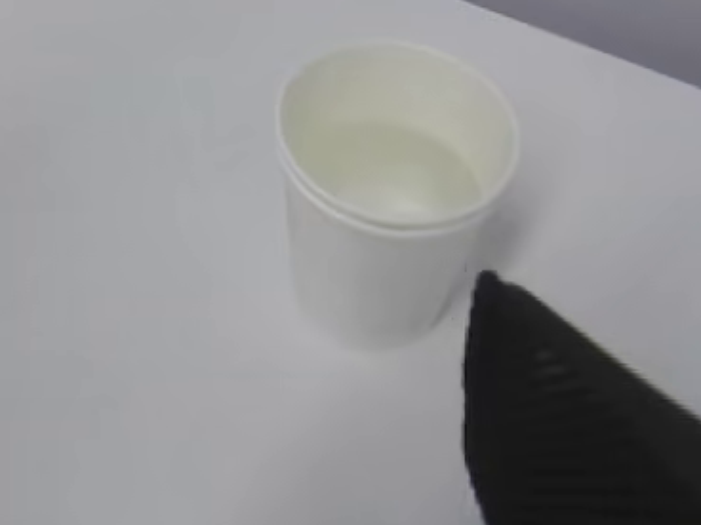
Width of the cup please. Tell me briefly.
The cup: about 6.4 cm.
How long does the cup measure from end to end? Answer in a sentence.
It measures roughly 10.2 cm.
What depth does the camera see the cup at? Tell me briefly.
Approximately 32.5 cm.
